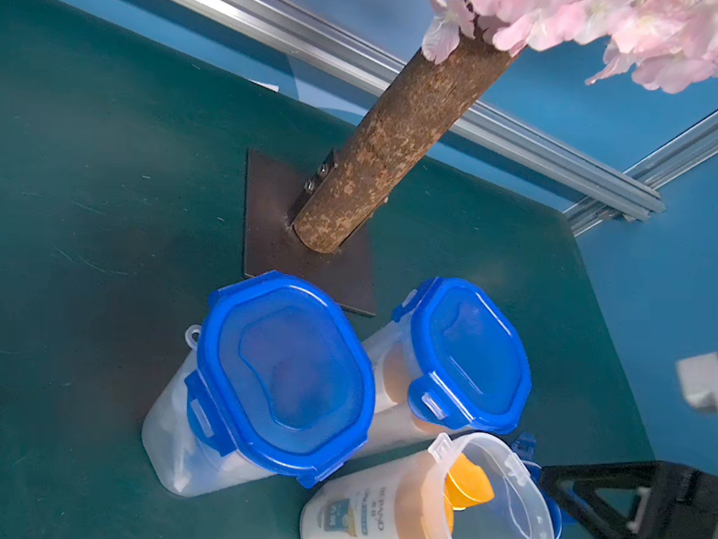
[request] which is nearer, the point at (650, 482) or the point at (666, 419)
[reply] The point at (650, 482) sits closer.
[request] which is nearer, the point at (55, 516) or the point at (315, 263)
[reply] The point at (55, 516) sits closer.
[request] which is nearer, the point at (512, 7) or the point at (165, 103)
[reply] The point at (512, 7) sits closer.
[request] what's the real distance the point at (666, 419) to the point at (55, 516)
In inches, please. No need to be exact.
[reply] Estimated: 29 inches.
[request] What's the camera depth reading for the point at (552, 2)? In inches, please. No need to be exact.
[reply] Depth: 10 inches.
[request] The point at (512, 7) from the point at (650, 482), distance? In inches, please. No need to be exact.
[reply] Just about 11 inches.
